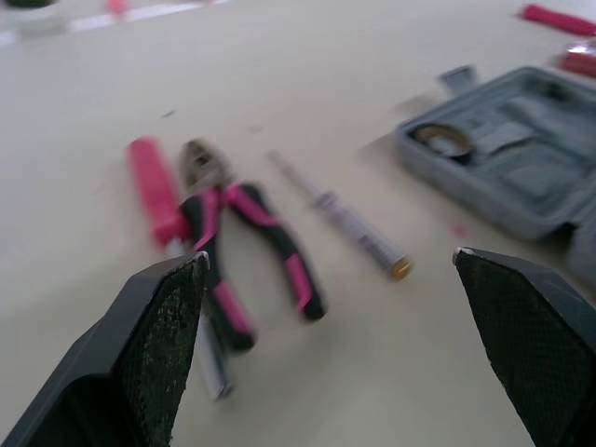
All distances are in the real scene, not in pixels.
> Any idea how far the point at (478,322) is from the point at (171,192)? Use a full sentence.
The actual distance between the point at (478,322) and the point at (171,192) is close to 20.0 centimetres.
> quick q: the point at (478,322) farther from cam than the point at (253,209)?
No.
> Report the depth value at the point at (503,267). Tell me briefly.
The point at (503,267) sits 8.1 centimetres from the camera.
> So how far away from us is the point at (148,162) in this picture? Answer in a sentence.
The distance from the camera to the point at (148,162) comes out to 25.2 centimetres.
